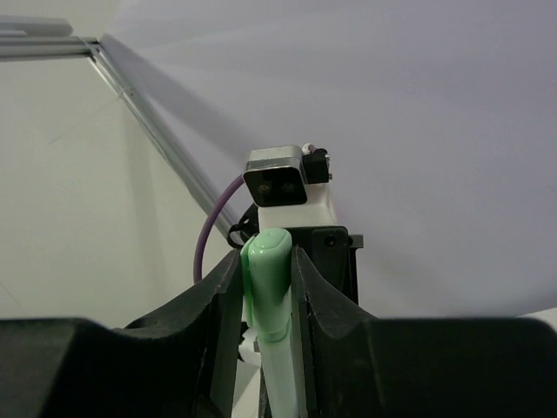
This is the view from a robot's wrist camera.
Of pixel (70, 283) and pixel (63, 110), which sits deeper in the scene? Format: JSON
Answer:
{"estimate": "pixel (70, 283)"}
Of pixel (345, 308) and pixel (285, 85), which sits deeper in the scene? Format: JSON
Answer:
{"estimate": "pixel (285, 85)"}
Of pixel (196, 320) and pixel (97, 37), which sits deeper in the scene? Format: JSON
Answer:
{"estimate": "pixel (97, 37)"}
